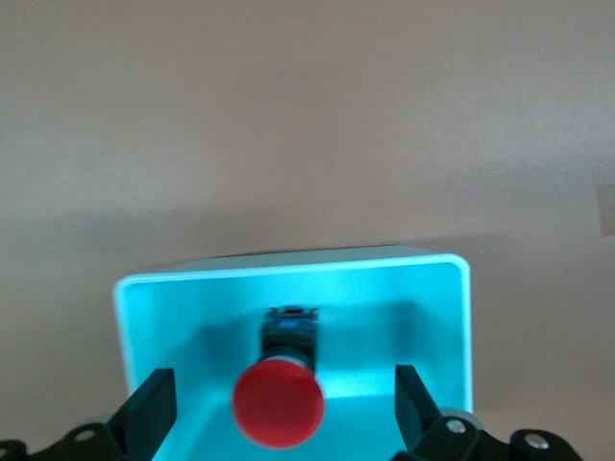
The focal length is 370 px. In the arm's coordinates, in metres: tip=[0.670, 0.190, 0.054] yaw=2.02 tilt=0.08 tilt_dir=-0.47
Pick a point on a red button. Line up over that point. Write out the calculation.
Red button: at (279, 404)
Going straight down, the gripper lands at: (287, 375)
Offset right in the picture: about 0.000 m
Offset up in the picture: about -0.001 m
Picture right, in the arm's axes = (cos(yaw), sin(yaw)) = (cos(2.02), sin(2.02)) = (-0.434, 0.901)
Picture up, in the arm's axes = (-sin(yaw), cos(yaw)) = (-0.901, -0.434)
Move = offset right * picture right + offset up * picture up = 0.000 * (-0.434, 0.901) + (-0.001) * (-0.901, -0.434) = (0.001, 0.000) m
Goal = tip + move = (0.670, 0.190) + (0.001, 0.000) = (0.671, 0.190) m
Length of the move = sqrt(0.001^2 + 0.000^2) = 0.001 m
Lined up already (within 0.02 m)? 0.001 < 0.02, so yes
